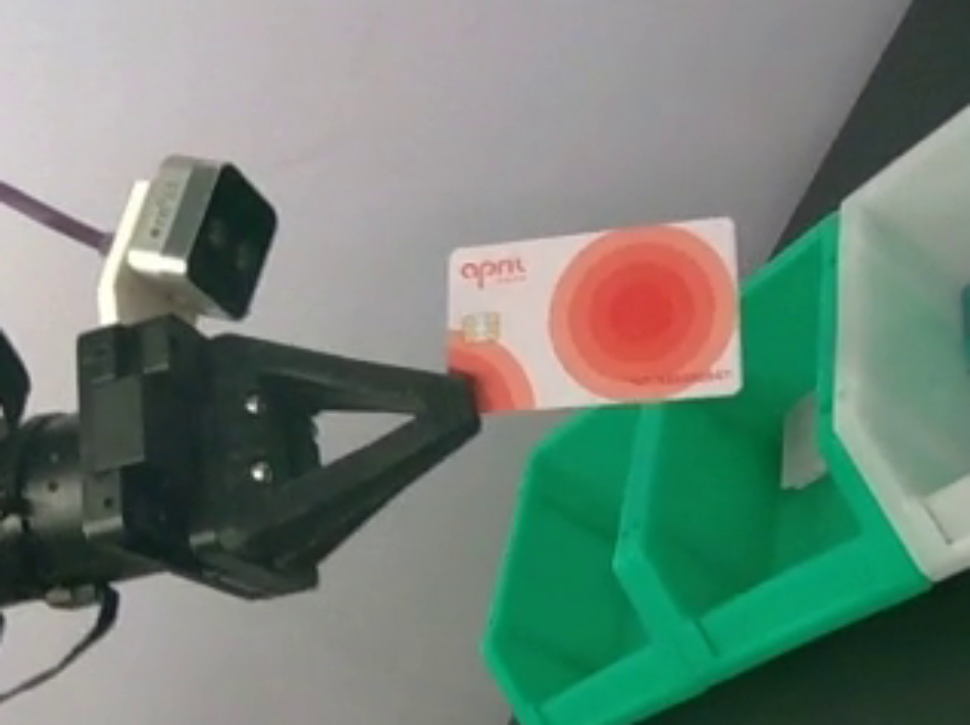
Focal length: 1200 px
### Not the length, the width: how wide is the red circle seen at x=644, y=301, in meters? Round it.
0.05

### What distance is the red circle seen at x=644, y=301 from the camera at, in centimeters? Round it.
34

